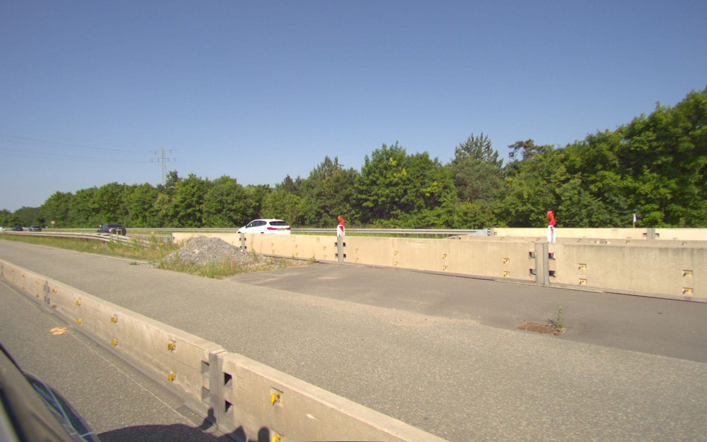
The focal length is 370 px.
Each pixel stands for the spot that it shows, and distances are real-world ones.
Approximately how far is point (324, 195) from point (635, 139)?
2572 centimetres

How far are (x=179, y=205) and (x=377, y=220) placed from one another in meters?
31.8

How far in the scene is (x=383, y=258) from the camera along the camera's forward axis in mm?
10324

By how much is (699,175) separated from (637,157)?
126 inches

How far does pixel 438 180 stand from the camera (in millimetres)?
31533

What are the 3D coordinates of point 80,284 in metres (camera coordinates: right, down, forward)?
(-6.92, 1.61, 9.48)

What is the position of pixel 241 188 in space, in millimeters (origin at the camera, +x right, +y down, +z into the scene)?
(-14137, -4034, 48586)

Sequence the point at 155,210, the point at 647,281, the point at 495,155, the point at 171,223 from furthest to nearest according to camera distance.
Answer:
the point at 155,210
the point at 171,223
the point at 495,155
the point at 647,281

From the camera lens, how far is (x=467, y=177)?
3610 cm

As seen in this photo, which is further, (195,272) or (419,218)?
(419,218)

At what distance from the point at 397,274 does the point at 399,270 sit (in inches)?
21.3

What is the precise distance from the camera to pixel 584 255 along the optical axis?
6936 millimetres

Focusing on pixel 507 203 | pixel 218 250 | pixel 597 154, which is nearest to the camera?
pixel 218 250

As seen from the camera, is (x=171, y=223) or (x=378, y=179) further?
(x=171, y=223)

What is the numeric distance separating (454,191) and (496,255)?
2486 centimetres

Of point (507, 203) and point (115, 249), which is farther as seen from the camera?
point (507, 203)

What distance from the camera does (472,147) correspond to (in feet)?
153

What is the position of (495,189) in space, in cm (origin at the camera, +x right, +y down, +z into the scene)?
(1323, -264, 3288)

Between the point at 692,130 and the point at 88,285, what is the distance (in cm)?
2950

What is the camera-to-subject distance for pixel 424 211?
1223 inches

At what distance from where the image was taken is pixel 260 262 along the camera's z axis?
43.0ft

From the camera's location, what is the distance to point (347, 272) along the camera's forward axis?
1010cm

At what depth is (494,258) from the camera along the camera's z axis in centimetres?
818
